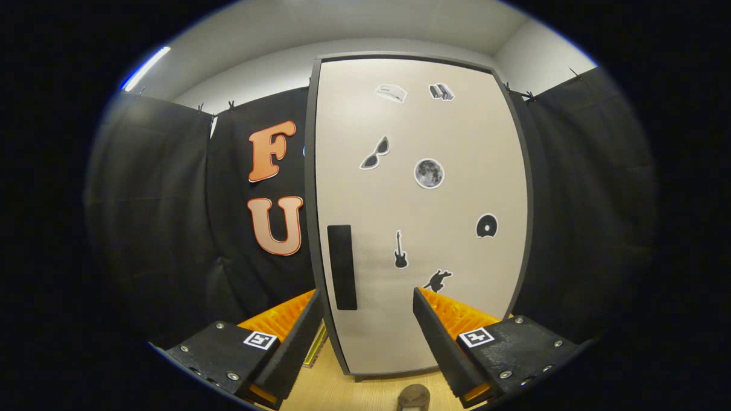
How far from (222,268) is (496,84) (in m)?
1.249

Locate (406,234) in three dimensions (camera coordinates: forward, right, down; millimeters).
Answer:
(266, 56, 45)

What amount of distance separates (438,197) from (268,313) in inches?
9.85

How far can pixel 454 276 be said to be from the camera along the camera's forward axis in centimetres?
26.6

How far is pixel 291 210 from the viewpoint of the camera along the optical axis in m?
0.765

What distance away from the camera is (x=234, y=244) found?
76.4 cm

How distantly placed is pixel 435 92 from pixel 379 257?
0.312m

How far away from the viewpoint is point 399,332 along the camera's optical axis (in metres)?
0.274

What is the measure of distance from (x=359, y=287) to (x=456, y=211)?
0.191 meters

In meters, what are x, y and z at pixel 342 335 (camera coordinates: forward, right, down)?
(0.276, -0.041, 0.263)

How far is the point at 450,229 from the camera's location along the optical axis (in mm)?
264

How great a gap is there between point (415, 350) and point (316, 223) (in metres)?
0.342

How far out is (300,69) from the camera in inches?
36.74

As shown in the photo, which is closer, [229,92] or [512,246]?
[512,246]

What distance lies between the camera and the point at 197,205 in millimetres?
733

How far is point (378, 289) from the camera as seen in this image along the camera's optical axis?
270 millimetres

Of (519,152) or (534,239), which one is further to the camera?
(534,239)

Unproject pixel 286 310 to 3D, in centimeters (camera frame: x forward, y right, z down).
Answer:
(10.6, -5.2, 7.9)

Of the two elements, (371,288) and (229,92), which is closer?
(371,288)

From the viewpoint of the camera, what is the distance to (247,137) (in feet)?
2.667

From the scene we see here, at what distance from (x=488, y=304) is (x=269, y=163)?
3.106 feet
